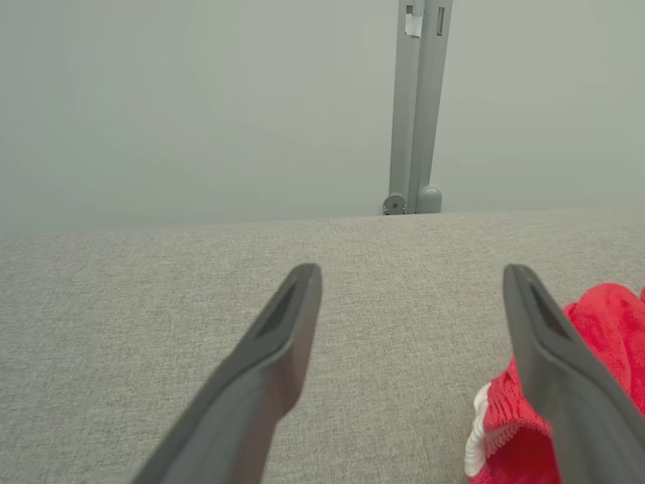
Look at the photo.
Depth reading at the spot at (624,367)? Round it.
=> about 0.18 metres
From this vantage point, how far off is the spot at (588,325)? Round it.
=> about 0.20 metres
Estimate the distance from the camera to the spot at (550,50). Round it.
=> about 0.61 metres
